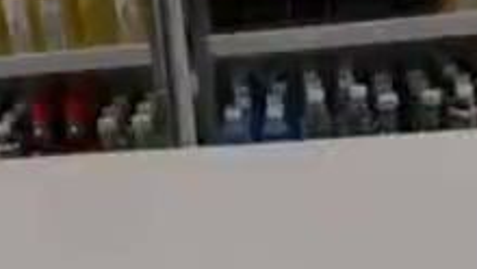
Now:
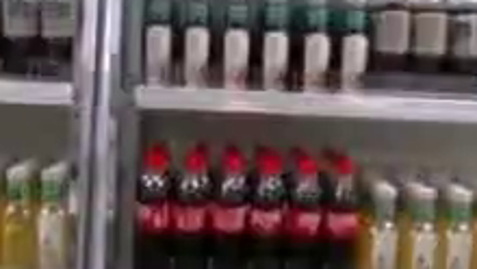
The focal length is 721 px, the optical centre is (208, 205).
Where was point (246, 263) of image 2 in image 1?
[324, 3]
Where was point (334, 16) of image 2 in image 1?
out of view
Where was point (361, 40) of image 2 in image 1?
out of view
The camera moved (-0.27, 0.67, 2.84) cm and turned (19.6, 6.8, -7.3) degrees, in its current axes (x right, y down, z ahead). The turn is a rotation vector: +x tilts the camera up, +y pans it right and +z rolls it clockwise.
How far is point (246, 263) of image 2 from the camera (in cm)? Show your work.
In image 1: (324, 3)
Lens distortion: small
Without the rotation = (324, 3) rotated by (-19.6, -6.8, 7.3) degrees = (243, 266)
Parallax in x = 243 - 246 = -3 px, too small to triangulate
Depth ≈ 137.0 cm
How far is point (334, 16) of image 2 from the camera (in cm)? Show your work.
In image 1: out of view, so can't triangulate
Depth ≈ 136.2 cm
